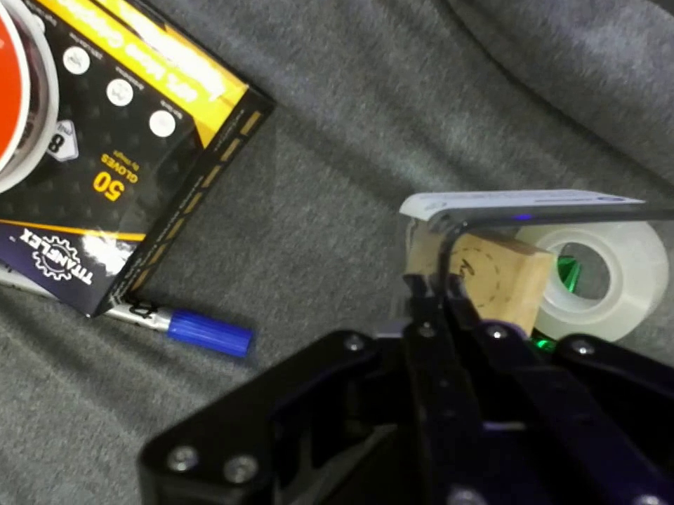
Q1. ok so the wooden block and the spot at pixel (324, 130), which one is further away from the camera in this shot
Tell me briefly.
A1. The spot at pixel (324, 130) is further away.

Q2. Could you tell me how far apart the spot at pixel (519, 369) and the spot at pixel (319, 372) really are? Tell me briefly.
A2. Straight line: 4.1cm.

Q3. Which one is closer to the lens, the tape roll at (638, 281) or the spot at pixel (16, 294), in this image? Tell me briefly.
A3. The tape roll at (638, 281), by the look of it.

